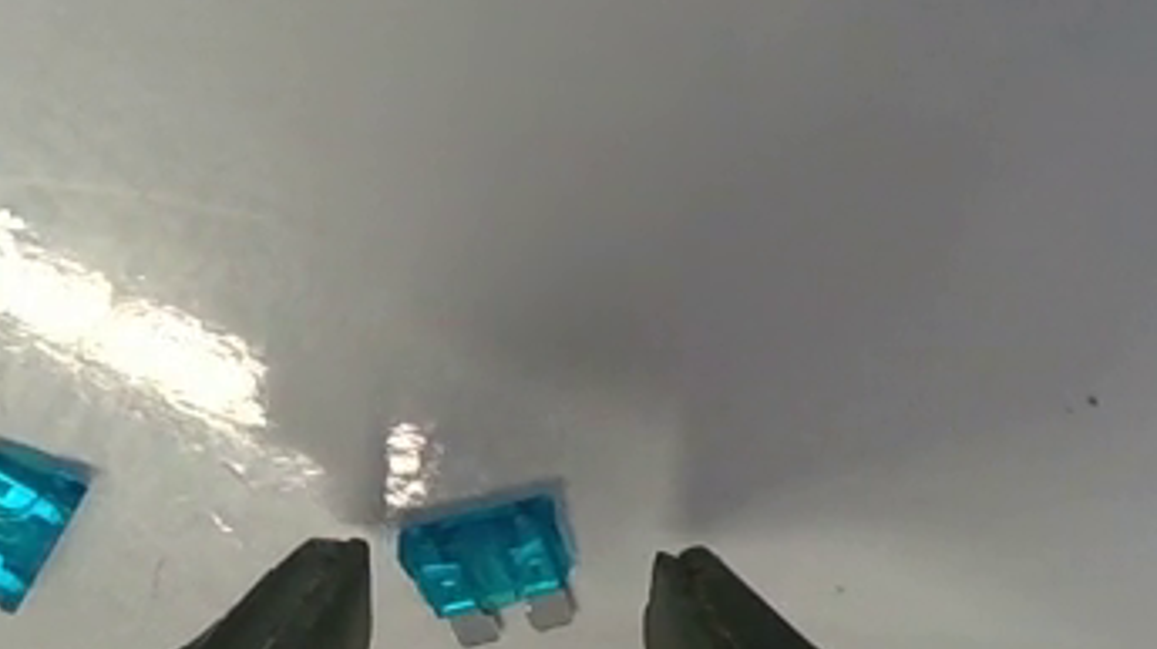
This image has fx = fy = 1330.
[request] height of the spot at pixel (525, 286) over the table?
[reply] 0.000 meters
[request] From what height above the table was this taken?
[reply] 0.124 meters
